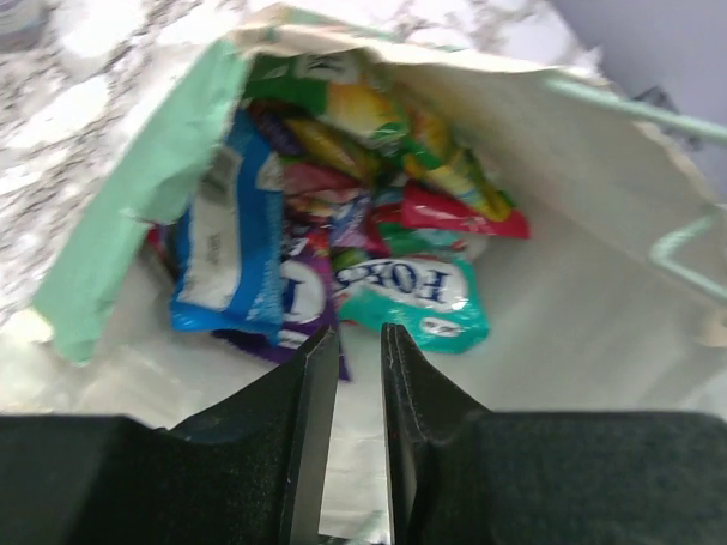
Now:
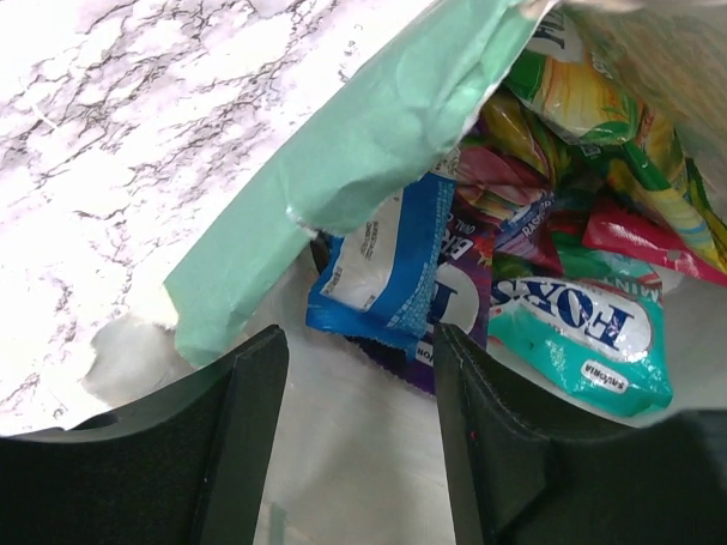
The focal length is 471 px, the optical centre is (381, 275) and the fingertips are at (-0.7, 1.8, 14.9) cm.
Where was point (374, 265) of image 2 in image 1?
[222, 268]
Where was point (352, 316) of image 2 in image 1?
[213, 315]
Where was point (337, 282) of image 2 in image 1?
[191, 288]
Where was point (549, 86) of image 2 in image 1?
[334, 104]
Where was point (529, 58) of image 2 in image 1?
[314, 84]
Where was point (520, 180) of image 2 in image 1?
[337, 184]
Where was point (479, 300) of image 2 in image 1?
[323, 285]
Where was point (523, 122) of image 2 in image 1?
[333, 139]
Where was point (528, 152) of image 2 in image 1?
[341, 162]
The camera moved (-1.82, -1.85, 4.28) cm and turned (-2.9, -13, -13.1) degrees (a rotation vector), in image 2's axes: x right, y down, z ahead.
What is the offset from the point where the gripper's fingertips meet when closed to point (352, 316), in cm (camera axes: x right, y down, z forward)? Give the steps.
In image 1: (213, 315)
Lens distortion: small
Corrected for the turn = (213, 315) rotated by (2.9, 13, 13.1) degrees = (324, 265)
Shift in y = 265 - 316 = -51 px
Pixels from centre = 265 - 275 = -10 px
Depth = (focal length * move down - pixels from centre * move ahead) / shift = (471 * (-1.85) - (-10) * 4.28) / (-51) = (-871.35 - (-42.8)) / (-51) = -828.55 / (-51) = 16.2 cm
Right of the camera = (x - centre x) * depth / focal length = (352 - 381) * 16.2 / 471 = -1.0 cm
Down from the camera = (y - centre y) * depth / focal length = (316 - 275) * 16.2 / 471 = 1.4 cm
Offset = (right, down, depth) - fingertips = (-1.0, 1.4, 16.2) - (-0.7, 1.8, 14.9) = (-0.3, -0.4, 1.3) cm
Between the fingers? maybe
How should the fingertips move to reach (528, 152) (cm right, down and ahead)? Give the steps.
In image 1: (341, 162)
Lens distortion: small
Corrected for the turn = (341, 162) rotated by (2.9, 13, 13.1) degrees = (478, 141)
Shift in x = 478 - 528 = -50 px
Pixels from centre = 478 - 381 = 97 px
Depth = (focal length * move right - pixels from centre * move ahead) / shift = (471 * (-1.82) - 97 * 4.28) / (-50) = (-857.22 - 415.16) / (-50) = -1272.38 / (-50) = 25.4 cm
Right of the camera = (x - centre x) * depth / focal length = (528 - 381) * 25.4 / 471 = 7.9 cm
Down from the camera = (y - centre y) * depth / focal length = (152 - 275) * 25.4 / 471 = -6.6 cm
Offset = (right, down, depth) - fingertips = (7.9, -6.6, 25.4) - (-0.7, 1.8, 14.9) = (8.6, -8.4, 10.5) cm
Between the fingers? no
